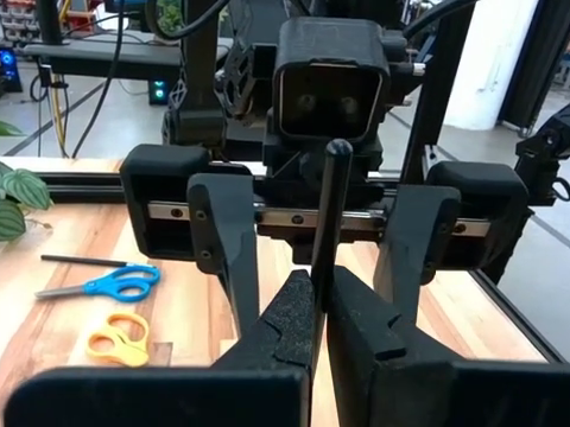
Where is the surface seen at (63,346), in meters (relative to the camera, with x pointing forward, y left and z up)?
(0.340, 0.200, -0.121)

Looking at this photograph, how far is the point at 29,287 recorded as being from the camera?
0.403 m

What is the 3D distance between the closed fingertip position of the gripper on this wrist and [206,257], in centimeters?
9.0

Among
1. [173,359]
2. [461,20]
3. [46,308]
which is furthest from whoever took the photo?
[461,20]

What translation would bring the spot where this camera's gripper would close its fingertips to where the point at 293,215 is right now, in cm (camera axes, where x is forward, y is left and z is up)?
(8.1, 0.4, 1.9)

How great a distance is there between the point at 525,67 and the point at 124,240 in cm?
429.6

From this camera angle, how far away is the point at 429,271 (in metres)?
0.186

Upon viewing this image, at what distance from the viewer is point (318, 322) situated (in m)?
0.088

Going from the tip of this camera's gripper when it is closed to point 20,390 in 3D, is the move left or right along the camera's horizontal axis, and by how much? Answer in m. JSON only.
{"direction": "left", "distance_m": 0.032}

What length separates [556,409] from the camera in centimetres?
3.6

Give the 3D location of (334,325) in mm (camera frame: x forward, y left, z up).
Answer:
(82, -10, -24)

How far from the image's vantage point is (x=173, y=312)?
390 mm

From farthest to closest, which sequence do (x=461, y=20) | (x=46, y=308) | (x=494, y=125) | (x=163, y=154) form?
1. (x=494, y=125)
2. (x=461, y=20)
3. (x=46, y=308)
4. (x=163, y=154)

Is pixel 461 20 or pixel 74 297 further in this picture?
pixel 461 20

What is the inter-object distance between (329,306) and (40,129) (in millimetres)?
3796

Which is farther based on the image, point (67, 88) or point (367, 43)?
point (67, 88)

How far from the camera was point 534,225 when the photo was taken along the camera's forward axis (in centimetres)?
240.6

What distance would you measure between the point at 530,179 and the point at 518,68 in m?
3.799

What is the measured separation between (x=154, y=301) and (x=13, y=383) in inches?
5.37

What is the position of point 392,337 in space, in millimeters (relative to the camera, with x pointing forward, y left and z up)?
(66, -18, -21)

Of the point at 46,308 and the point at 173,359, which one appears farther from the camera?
the point at 46,308

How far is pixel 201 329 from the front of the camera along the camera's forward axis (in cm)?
37.4

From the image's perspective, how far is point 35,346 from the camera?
1.105 ft

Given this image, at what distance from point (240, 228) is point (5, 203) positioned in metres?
0.429

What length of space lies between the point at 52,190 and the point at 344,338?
0.607 metres

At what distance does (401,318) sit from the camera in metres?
0.073

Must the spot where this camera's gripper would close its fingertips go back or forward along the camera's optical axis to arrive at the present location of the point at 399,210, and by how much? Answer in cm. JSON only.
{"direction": "forward", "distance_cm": 5.7}
